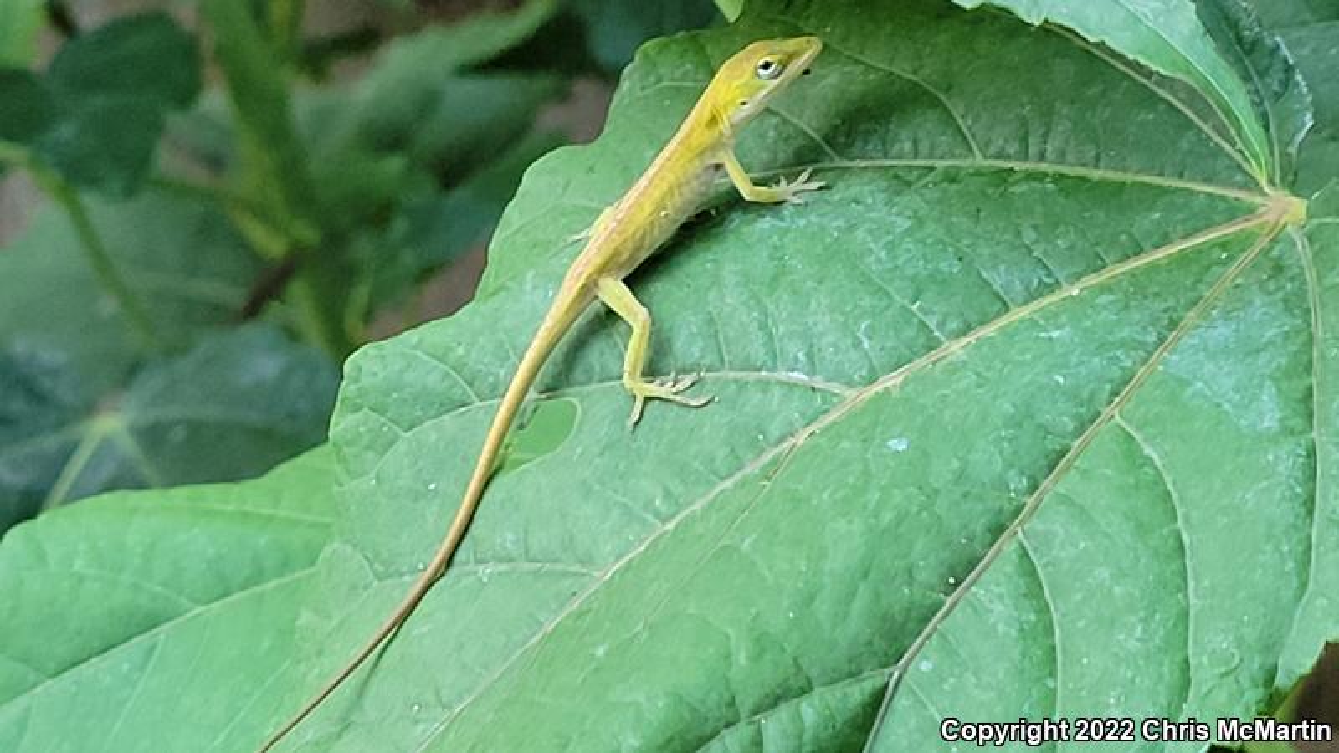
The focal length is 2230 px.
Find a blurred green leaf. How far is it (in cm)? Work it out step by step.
Pixel: (114, 101)
Edges: (64, 176), (169, 19)
Span in pixels = √((169 - 64)² + (176 - 19)²) = 189 px
Physical span ≈ 4.2 cm
Distance = focal length · physical span / span in pixels = 2230 · 4.2 / 189 = 49.6 cm
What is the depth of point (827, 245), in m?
0.30
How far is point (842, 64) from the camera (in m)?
0.32
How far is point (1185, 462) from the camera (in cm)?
27.1
